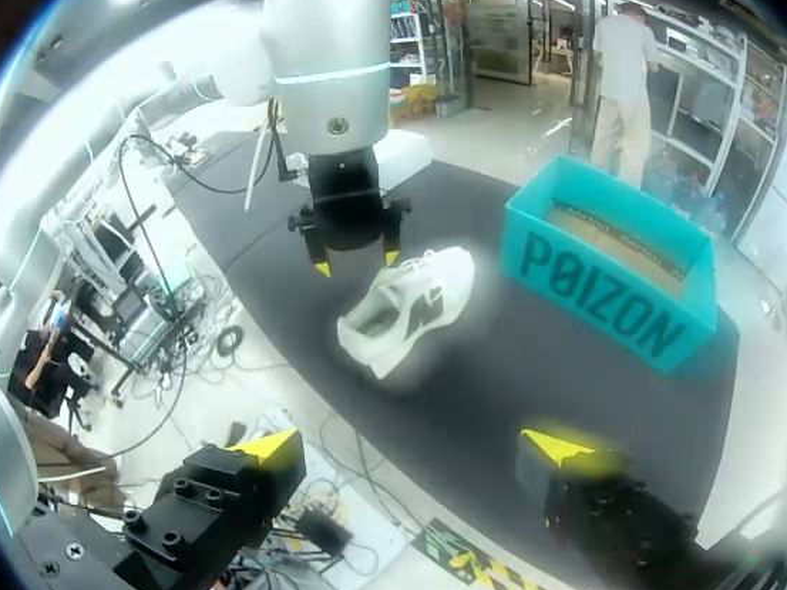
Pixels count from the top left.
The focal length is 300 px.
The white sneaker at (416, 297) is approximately 5.0 inches in width.
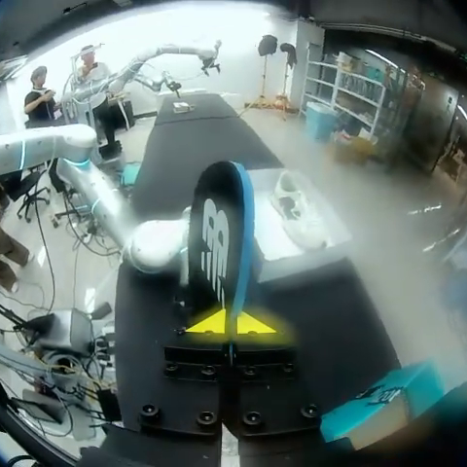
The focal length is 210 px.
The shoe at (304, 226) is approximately 4.3 inches in width.
